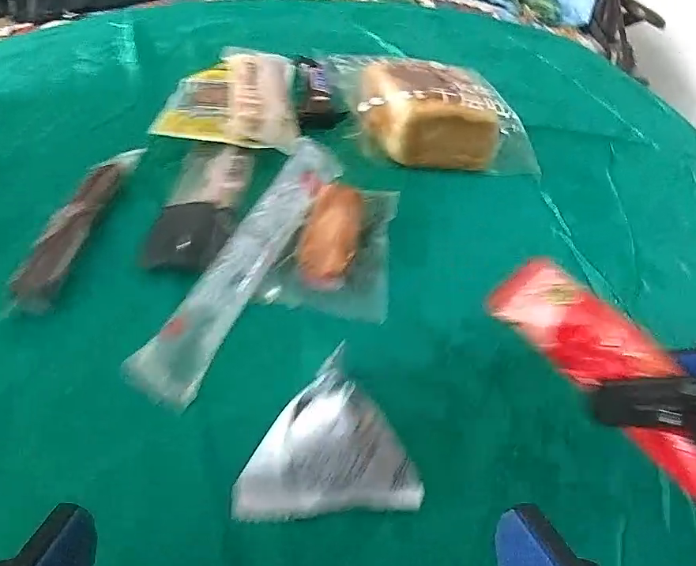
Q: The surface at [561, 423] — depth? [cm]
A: 18.7 cm.
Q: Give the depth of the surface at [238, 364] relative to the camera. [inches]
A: 7.1 in.
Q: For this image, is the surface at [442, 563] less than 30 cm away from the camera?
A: Yes.
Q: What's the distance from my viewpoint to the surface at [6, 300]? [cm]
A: 17.9 cm.
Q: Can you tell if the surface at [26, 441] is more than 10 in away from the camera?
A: No.
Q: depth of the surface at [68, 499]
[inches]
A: 5.1 in.
